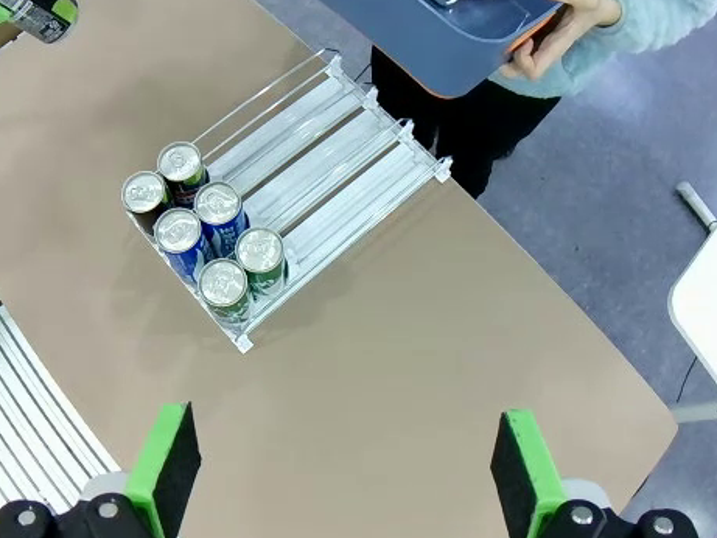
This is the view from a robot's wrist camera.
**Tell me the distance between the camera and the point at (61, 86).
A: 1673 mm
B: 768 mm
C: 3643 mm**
B

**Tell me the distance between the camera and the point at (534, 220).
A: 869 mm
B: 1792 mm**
B

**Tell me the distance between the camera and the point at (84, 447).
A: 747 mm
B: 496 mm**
A

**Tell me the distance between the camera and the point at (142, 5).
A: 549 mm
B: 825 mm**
B

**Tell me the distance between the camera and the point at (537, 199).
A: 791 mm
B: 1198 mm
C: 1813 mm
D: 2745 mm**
C

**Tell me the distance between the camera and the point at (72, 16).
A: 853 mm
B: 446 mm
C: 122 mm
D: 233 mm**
B

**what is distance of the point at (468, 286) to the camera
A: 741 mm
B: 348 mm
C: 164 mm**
A

